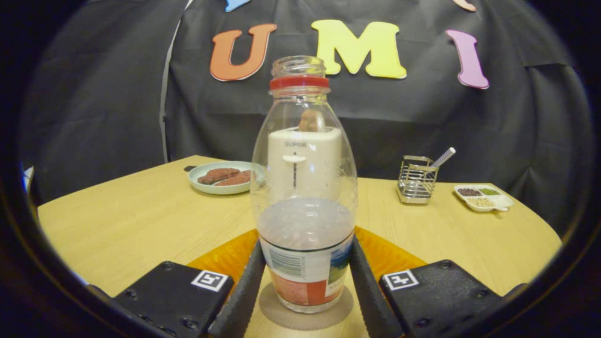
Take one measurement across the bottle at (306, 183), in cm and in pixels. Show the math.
Physical span ≈ 5.7 cm
Edges: (251, 188), (356, 180)
Span in the image = √((356 - 251)² + (188 - 180)²) = 105 px
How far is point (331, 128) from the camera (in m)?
0.10
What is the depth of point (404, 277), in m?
0.06
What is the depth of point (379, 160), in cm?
59.9
